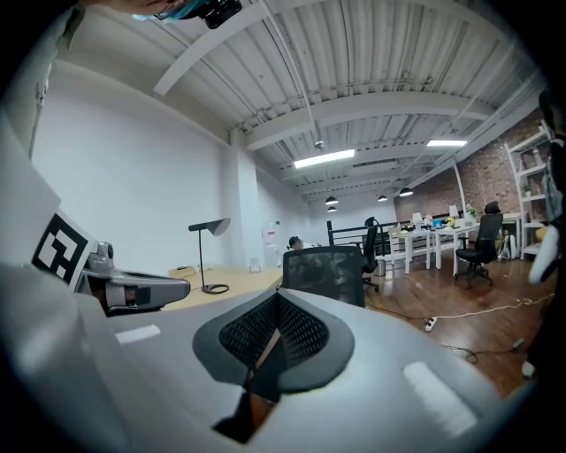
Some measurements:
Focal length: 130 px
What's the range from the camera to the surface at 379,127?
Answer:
2.06 m or so.
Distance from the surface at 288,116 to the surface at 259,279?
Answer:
Best guess: 2.30 m.
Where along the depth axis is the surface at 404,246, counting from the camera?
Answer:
Roughly 2.70 m.
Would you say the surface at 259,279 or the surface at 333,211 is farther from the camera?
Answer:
the surface at 333,211
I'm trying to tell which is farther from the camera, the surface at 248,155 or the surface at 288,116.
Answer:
That's the surface at 248,155.
